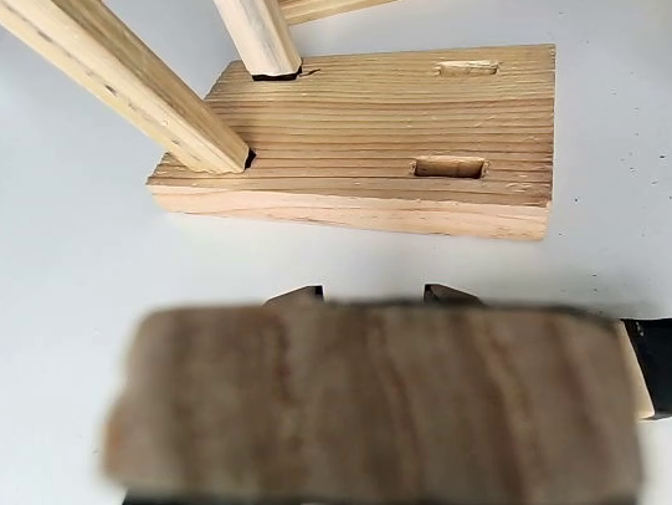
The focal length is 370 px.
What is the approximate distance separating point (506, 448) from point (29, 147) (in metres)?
0.441

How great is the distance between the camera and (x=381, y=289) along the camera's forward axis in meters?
0.191

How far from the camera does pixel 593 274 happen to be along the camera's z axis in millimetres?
167

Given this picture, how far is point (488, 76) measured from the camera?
0.751 ft

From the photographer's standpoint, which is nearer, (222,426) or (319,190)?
(222,426)

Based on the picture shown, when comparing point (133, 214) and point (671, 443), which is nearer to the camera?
point (671, 443)

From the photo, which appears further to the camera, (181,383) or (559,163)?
(559,163)

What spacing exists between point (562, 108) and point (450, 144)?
0.088 m

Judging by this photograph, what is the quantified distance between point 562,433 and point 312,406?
44 mm

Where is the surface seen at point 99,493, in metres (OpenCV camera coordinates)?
(-0.103, 0.105, 0.168)

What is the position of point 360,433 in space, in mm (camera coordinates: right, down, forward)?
(5, 33, 67)

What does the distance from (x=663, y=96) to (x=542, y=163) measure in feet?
0.369

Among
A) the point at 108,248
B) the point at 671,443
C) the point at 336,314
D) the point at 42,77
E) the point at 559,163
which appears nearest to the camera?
the point at 336,314

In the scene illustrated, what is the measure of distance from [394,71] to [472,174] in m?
0.100

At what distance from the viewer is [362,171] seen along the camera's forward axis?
0.210 metres

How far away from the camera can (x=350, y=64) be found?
27.1cm

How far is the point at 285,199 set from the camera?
0.719ft

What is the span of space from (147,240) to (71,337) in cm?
7.0

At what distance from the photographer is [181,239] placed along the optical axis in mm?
247

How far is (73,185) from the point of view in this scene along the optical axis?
1.011ft

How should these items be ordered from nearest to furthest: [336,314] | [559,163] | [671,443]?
[336,314], [671,443], [559,163]

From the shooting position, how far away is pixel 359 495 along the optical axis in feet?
0.199

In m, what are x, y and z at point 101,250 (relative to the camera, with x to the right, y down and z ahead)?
(-0.153, -0.001, 0.259)
